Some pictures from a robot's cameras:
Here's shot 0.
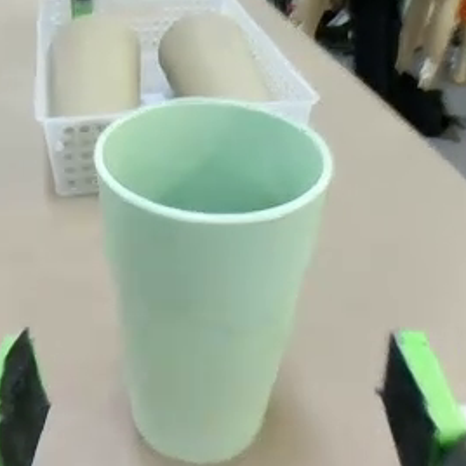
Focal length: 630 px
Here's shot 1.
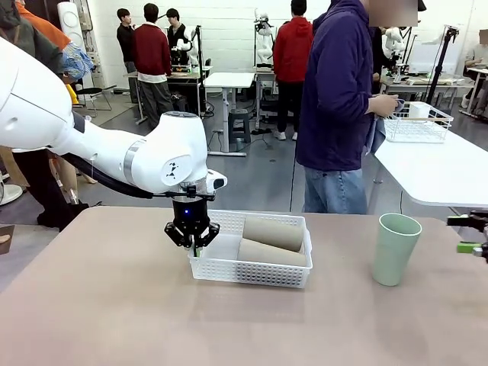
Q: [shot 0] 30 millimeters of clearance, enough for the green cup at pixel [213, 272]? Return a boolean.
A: False
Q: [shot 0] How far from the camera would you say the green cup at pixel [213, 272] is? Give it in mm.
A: 208
